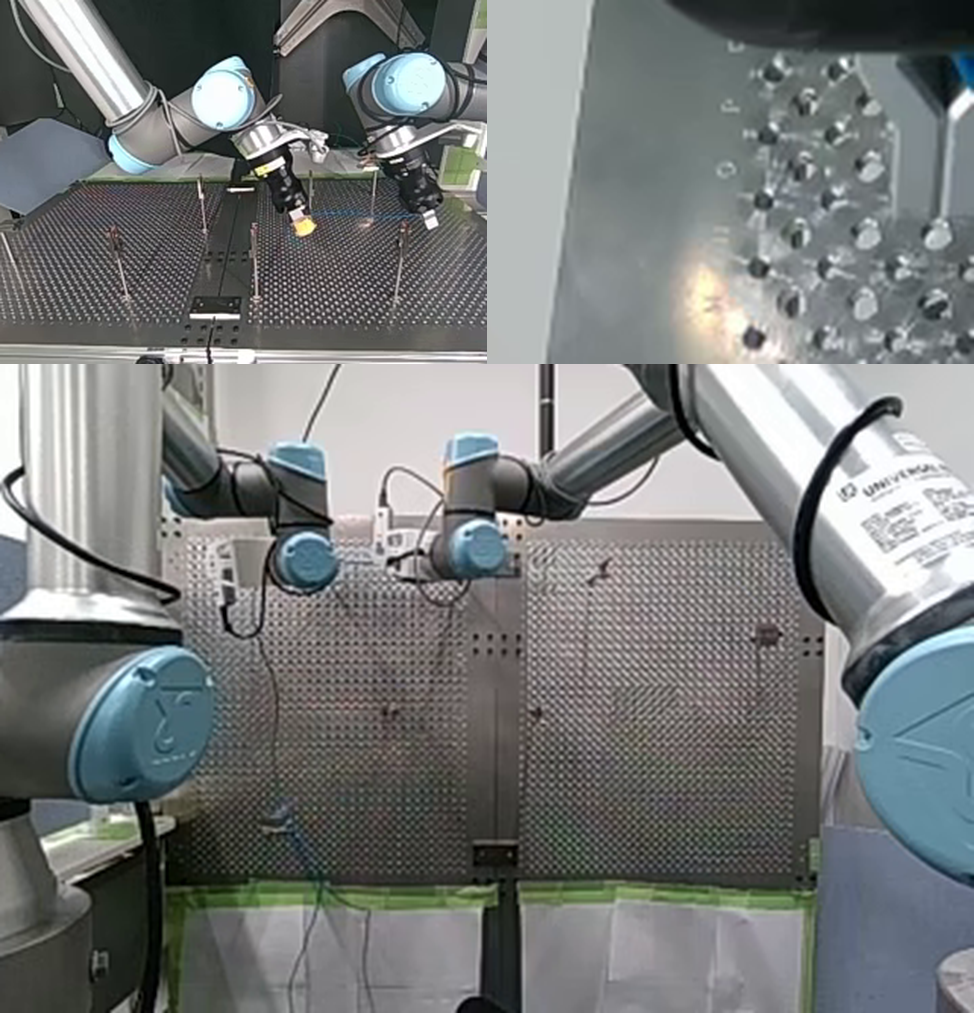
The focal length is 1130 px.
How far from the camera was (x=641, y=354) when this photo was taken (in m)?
0.329

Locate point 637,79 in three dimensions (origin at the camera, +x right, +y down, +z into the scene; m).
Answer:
(-0.029, -0.032, 0.352)

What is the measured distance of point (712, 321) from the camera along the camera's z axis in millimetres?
325

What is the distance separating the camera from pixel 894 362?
306mm

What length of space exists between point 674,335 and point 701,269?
20 mm

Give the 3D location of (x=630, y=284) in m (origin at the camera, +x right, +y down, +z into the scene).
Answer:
(-0.029, 0.030, 0.335)

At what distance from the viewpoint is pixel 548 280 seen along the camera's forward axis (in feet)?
1.126

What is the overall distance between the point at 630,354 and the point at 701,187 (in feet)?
0.170

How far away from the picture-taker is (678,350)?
326mm

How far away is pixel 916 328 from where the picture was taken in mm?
307

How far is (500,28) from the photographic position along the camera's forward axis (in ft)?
1.221

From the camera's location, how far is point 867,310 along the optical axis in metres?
0.314

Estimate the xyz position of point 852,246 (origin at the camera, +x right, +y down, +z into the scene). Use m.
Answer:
(0.035, 0.018, 0.318)

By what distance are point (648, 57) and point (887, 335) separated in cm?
11.4

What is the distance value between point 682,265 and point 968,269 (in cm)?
8.3

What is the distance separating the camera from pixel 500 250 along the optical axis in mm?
351
